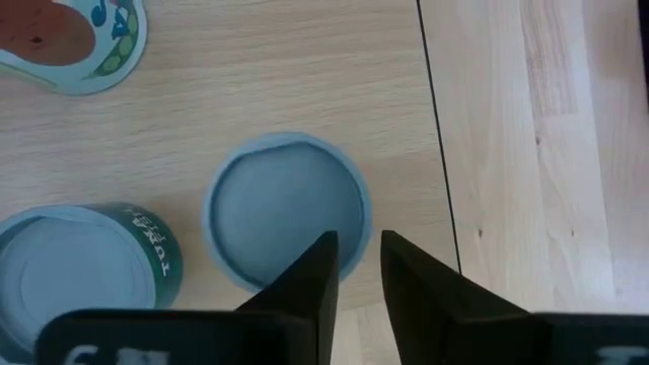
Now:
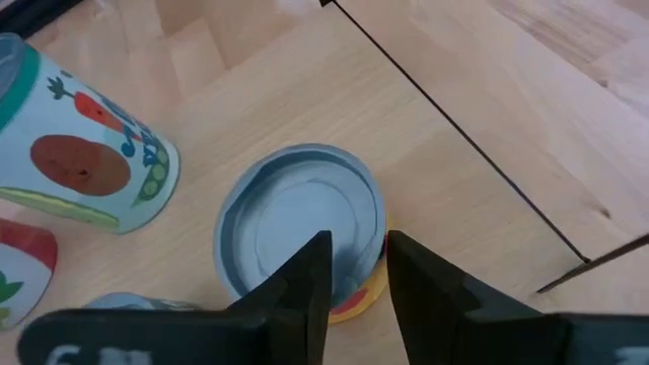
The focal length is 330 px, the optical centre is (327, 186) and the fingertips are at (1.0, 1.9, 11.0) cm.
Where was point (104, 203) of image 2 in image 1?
[50, 71]
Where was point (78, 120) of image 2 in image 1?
out of view
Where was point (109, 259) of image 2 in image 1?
[32, 117]
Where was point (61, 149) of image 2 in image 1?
[16, 7]
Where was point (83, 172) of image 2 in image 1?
[36, 40]
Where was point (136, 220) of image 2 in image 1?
[81, 90]
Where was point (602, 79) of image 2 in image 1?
[539, 136]
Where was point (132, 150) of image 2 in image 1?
[103, 17]
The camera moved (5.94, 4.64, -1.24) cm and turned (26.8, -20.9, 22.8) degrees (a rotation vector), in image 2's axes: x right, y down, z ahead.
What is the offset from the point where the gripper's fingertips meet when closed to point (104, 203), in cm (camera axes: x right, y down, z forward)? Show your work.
Same point in image 1: (50, 71)
Lens distortion: small
With the camera's turn undone = (50, 71) rotated by (-26.8, 20.9, -22.8) degrees = (219, 308)
Parallax in x = 219 − 104 = 115 px
Pixels from centre = 219 − 327 = -108 px
Depth = (focal length × move right − pixels from centre × move ahead) / parallax = (330 × 5.94 − (-108) × (-1.24)) / 115 = (1960.2 − 133.92) / 115 = 1826.28 / 115 = 15.9 cm
Right of the camera ≈ -10.9 cm
Down from the camera ≈ 0.8 cm
Offset = (right, down, depth) − fingertips = (-10.9, 0.8, 15.9) − (1.0, 1.9, 11.0) = (-11.9, -1.1, 4.9) cm
If I closed now, would that point be between the fingertips? no
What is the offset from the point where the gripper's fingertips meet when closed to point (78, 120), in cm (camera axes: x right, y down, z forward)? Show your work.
Same point in image 1: out of view, so can't triangulate
Depth ≈ 13.8 cm
Right of the camera ≈ -10.6 cm
Down from the camera ≈ -2.8 cm
Offset = (right, down, depth) − fingertips = (-10.6, -2.8, 13.8) − (1.0, 1.9, 11.0) = (-11.6, -4.7, 2.8) cm
If I closed now, would that point be between the fingertips? no
